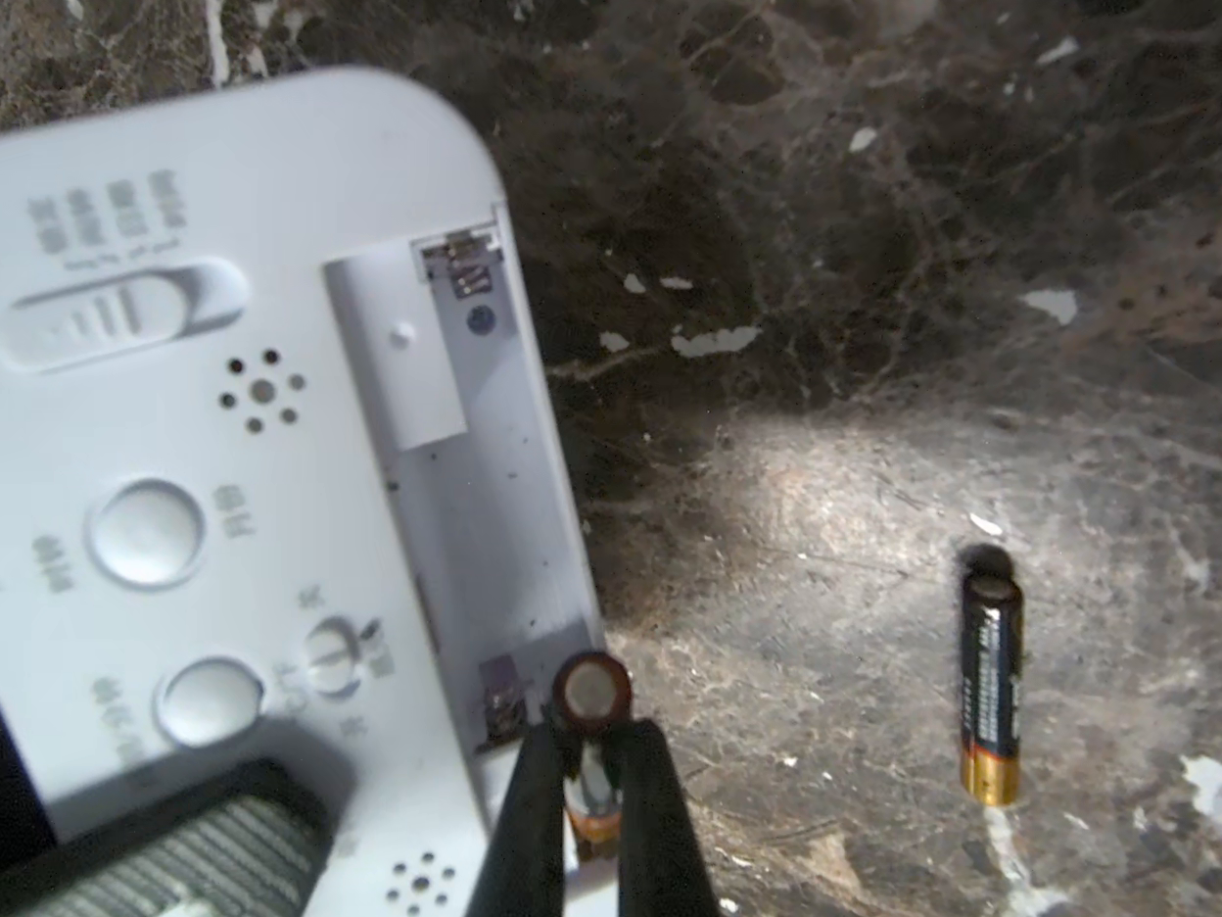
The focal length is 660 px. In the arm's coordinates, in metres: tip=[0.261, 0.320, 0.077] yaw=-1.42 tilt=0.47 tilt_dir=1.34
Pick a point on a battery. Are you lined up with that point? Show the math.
Battery: pixel (990, 593)
Going straight down, the gripper lands at: (708, 530)
Gap right in the picture: about 0.054 m
Gap up in the picture: about 0.004 m
Picture right, in the arm's axes = (cos(yaw), sin(yaw)) = (cos(-1.42), sin(-1.42)) = (0.150, -0.989)
Picture up, in the arm's axes = (-sin(yaw), cos(yaw)) = (0.989, 0.150)
Move = gap right * picture right + gap up * picture up = 0.054 * (0.150, -0.989) + 0.004 * (0.989, 0.150) = (0.012, -0.053) m
New position = tip + move = (0.261, 0.320) + (0.012, -0.053) = (0.273, 0.267) m
Length of the move = sqrt(0.012^2 + (-0.053)^2) = 0.054 m
Lined up (within 0.02 m)? 0.054 >= 0.02, so no
